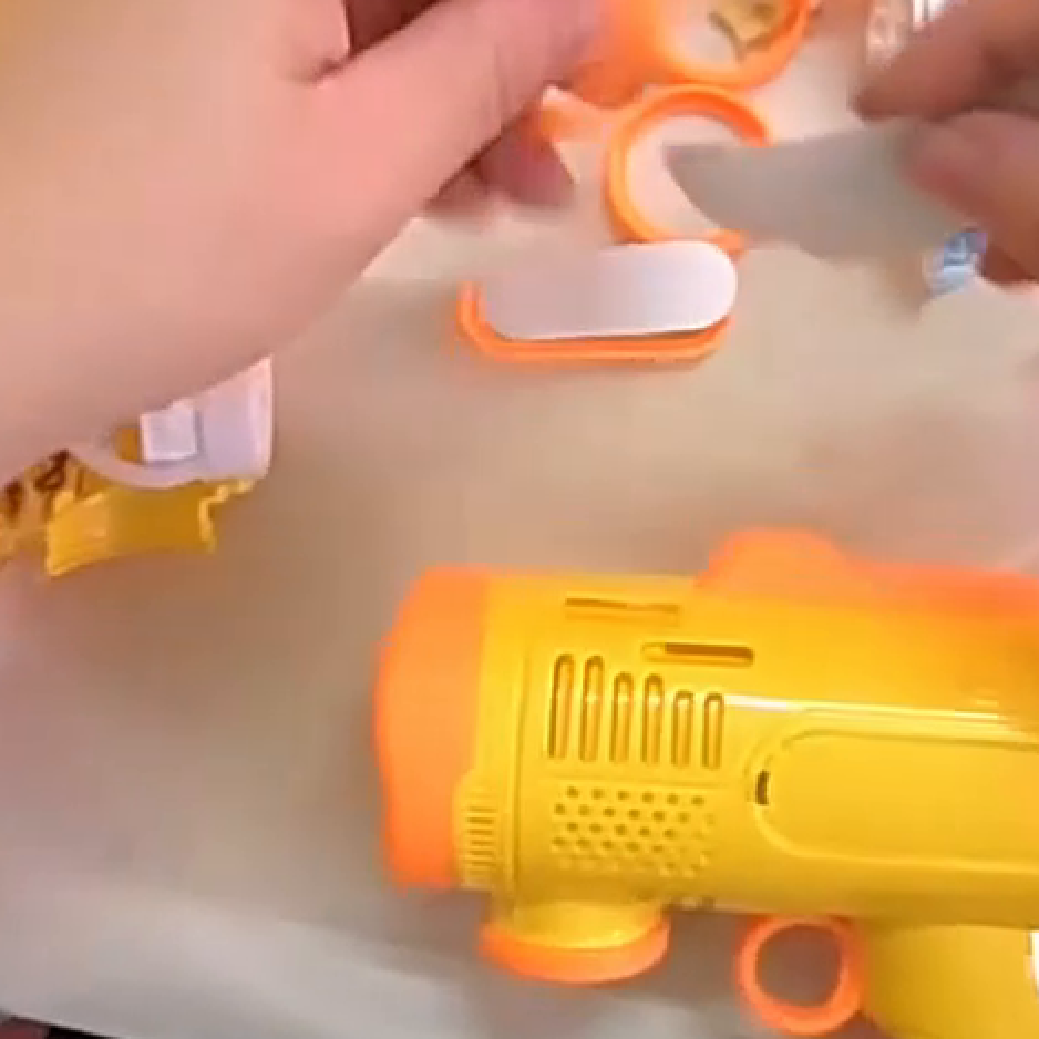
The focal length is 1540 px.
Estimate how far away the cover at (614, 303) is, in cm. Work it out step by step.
Edges: (457, 302), (736, 302)
Physical span ≈ 5.5 cm
Apparent span = 736 − 457 = 279 px
Distance from the camera = focal length × physical span / apparent span = 1540 × 5.5 / 279 = 30.4 cm
